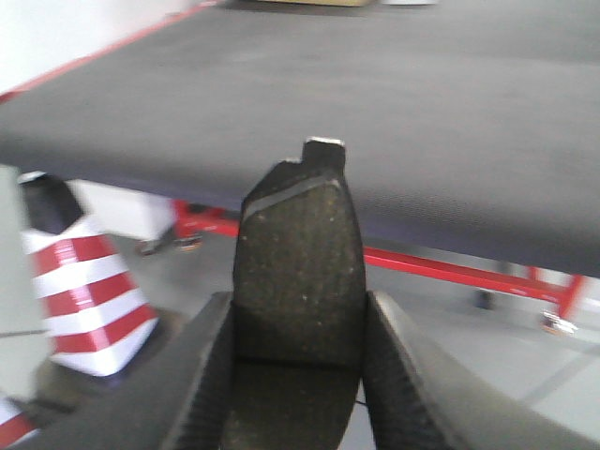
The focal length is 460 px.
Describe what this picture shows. A dark, rounded object stands upright in front of the camera, with a wide dark grey surface on a red frame and a red-and-white striped object blurred behind it.
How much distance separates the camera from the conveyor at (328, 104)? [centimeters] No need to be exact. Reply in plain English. Estimated at 83 cm.
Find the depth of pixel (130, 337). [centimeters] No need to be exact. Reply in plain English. Looks like 130 cm.
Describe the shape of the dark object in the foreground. It is elongated and upright, narrowing to a small blunt tip at the top.
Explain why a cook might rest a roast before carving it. Resting lets the juices settle back into the meat, so less is lost when it is cut.
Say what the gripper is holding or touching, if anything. The gripper seems to be holding a dark, elongated object with a rounded top.
